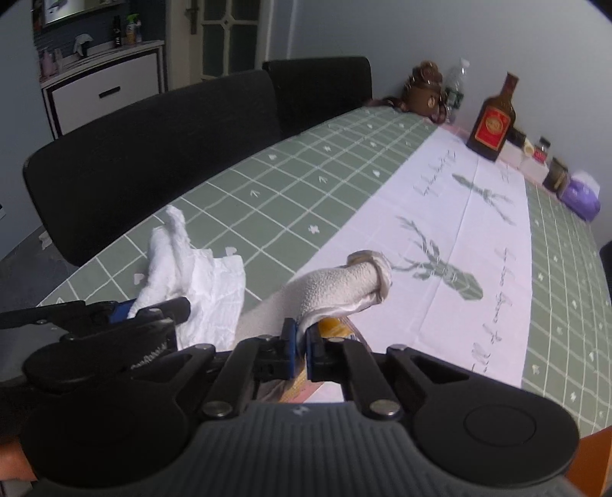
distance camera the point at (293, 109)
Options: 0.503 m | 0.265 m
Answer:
0.503 m
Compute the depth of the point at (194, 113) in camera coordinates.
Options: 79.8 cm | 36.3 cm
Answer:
36.3 cm
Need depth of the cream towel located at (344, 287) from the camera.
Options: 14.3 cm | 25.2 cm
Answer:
14.3 cm
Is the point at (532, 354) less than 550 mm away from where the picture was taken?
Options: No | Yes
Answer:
Yes
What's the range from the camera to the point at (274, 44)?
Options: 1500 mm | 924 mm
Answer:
924 mm
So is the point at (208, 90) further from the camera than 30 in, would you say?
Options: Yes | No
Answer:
No
